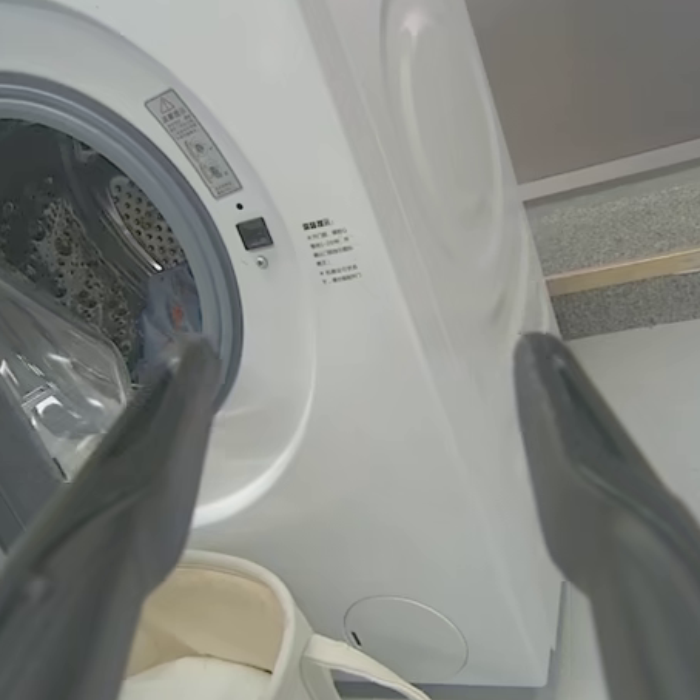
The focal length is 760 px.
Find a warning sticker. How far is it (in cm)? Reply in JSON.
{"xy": [170, 111], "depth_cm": 51.1}
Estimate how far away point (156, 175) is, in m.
0.527
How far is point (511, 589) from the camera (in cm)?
58.3
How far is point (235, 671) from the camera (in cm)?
66.2
